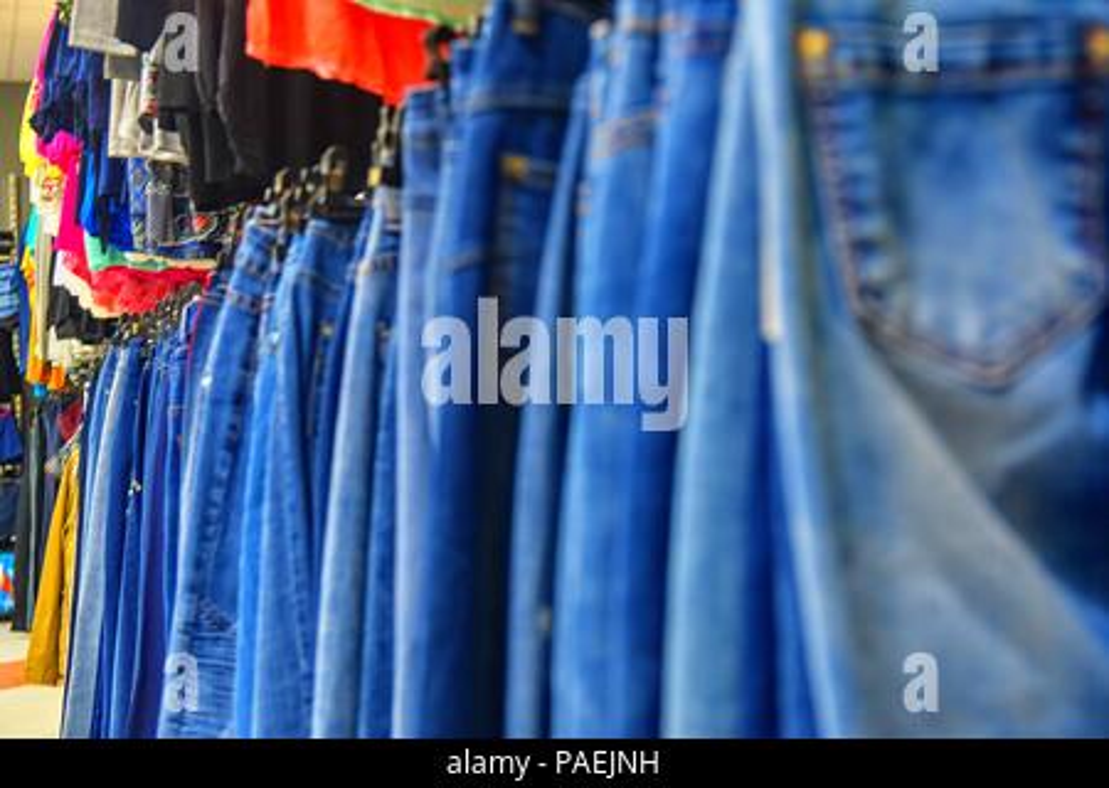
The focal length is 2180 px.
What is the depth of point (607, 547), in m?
1.848
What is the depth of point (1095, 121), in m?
1.717
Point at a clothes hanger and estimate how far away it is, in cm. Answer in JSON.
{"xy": [336, 188], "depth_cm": 281.3}
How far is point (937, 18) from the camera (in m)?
1.753
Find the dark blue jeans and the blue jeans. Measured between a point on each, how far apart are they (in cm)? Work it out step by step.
Dark blue jeans: pixel (545, 446), depth ≈ 199.5 cm
Blue jeans: pixel (415, 370), depth ≈ 221.0 cm
Gap in the image plane ≈ 15.2 cm
Depth gap = 221.0 - 199.5 = 21.5 cm
Straight-line distance = √(gap in the image plane² + depth gap²) = √(15.2² + 21.5²) = 26.3 cm
